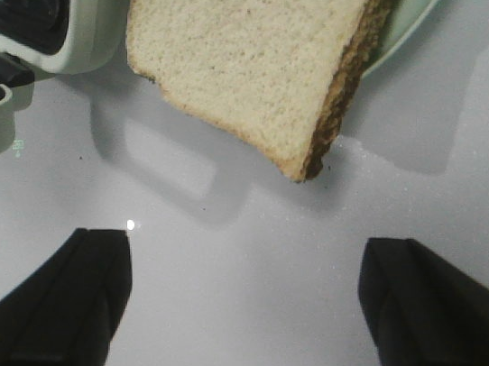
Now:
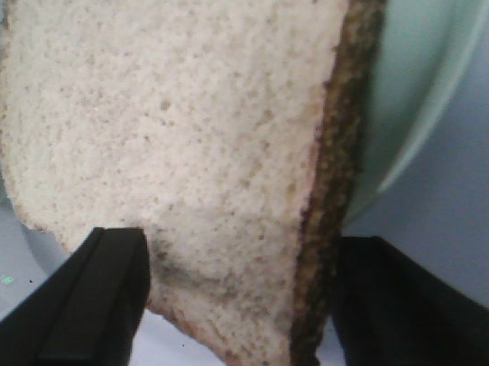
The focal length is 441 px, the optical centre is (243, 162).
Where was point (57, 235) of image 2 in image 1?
[157, 78]
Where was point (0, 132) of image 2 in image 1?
[134, 1]
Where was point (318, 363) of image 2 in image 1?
[320, 169]
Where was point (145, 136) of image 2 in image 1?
[248, 10]
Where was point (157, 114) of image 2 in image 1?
out of view
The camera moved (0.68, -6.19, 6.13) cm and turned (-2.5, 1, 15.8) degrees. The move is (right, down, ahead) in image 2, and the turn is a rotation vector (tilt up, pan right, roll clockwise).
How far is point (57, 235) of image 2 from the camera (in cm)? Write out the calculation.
Match in image 1: (157, 78)
Lens distortion: small
Corrected for the turn = (157, 78) rotated by (2.5, -1, -15.8) degrees = (126, 86)
Parallax in y = 86 - 235 = -149 px
Pixels from centre = 86 - 162 = -76 px
Depth = (focal length × move down - pixels from centre × move ahead) / parallax = (441 × (-6.19) - (-76) × 6.13) / (-149) = (-2729.79 - (-465.88)) / (-149) = -2263.91 / (-149) = 15.2 cm
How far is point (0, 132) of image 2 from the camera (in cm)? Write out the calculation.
Match in image 1: (134, 1)
Lens distortion: small
Corrected for the turn = (134, 1) rotated by (2.5, -1, -15.8) degrees = (81, 16)
Parallax in y = 16 - 132 = -116 px
Pixels from centre = 16 - 162 = -146 px
Depth = (focal length × move down - pixels from centre × move ahead) / parallax = (441 × (-6.19) - (-146) × 6.13) / (-116) = (-2729.79 - (-894.98)) / (-116) = -1834.81 / (-116) = 15.8 cm
